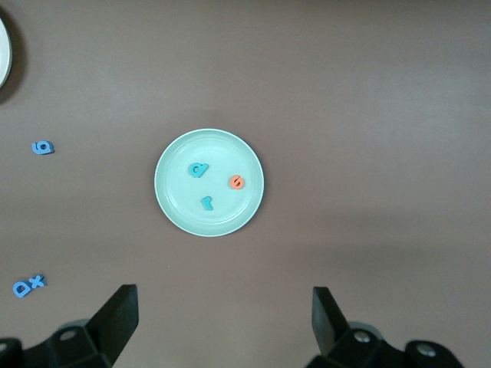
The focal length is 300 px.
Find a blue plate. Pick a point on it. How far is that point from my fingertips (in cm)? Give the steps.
Where the fingertips would meet: at (228, 293), depth ~ 16.4 cm
Blue plate: at (198, 197), depth ~ 56.2 cm
Ahead = object depth - fingertip depth = 56.2 - 16.4 = 39.8 cm
Right of the fingertips ~ -8.2 cm
Down from the fingertips ~ -3.7 cm
Straight-line distance = sqrt(ahead**2 + right**2 + down**2) = sqrt(39.8**2 + (-8.2)**2 + (-3.7)**2) = 40.8 cm
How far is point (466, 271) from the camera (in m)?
0.587
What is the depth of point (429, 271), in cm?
58.8
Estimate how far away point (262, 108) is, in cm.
54.5
